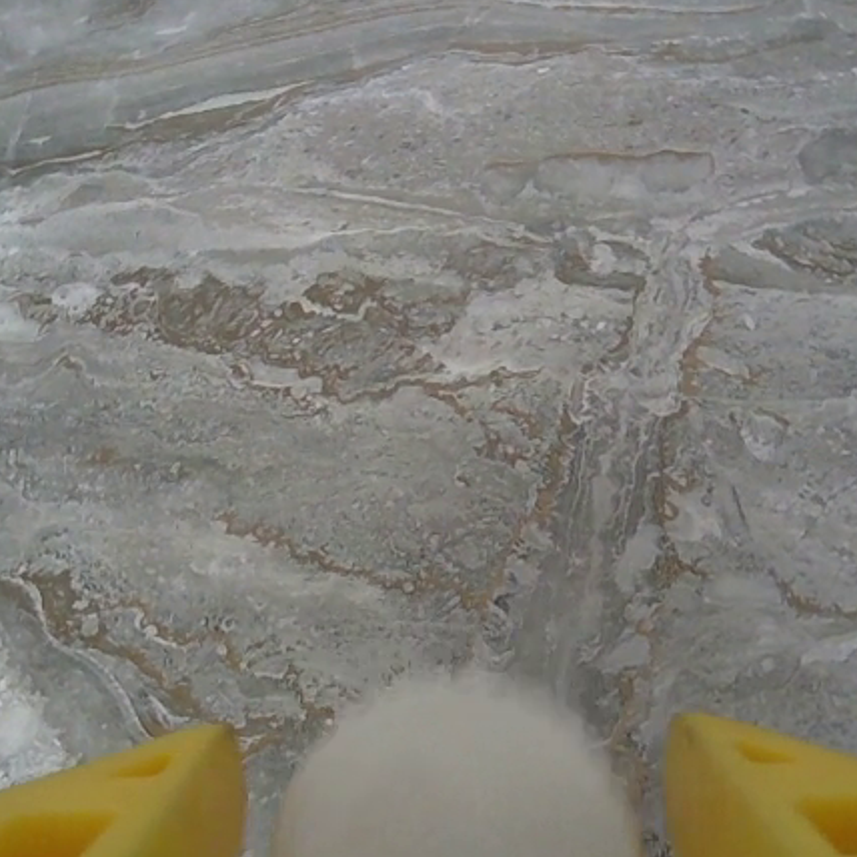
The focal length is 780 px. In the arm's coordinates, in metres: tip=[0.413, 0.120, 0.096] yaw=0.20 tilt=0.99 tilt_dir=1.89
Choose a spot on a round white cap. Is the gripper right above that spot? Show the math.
Round white cap: at (455, 825)
Spot straight below the gripper: (526, 827)
Offset right in the image ≈ 0.002 m
Offset up in the image ≈ -0.007 m
Image right, in the arm's axes = (cos(yaw), sin(yaw)) = (cos(0.20), sin(0.20)) = (0.980, 0.199)
Image up, in the arm's axes = (-sin(yaw), cos(yaw)) = (-0.199, 0.980)
Move = offset right × image right + offset up × image up = 0.002 × (0.980, 0.199) + (-0.007) × (-0.199, 0.980) = (0.003, -0.006) m
New position = tip + move = (0.413, 0.120) + (0.003, -0.006) = (0.416, 0.114) m
Distance to move = √(0.003² + (-0.006)²) = 0.007 m
Lined up (within 0.02 m)? 0.007 < 0.02, so yes
